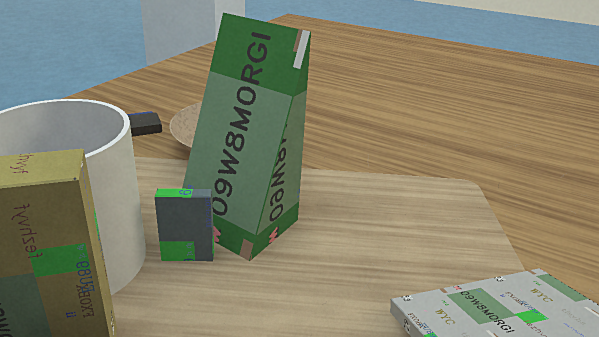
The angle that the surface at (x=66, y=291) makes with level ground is 90 deg.
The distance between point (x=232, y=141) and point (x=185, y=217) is 6.1 cm.
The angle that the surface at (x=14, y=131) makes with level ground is 90 deg.
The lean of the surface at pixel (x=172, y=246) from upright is 0 deg.
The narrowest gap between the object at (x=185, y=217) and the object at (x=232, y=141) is 0.8 cm.
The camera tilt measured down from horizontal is 31 deg.
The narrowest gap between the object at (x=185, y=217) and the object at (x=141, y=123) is 18.1 cm.
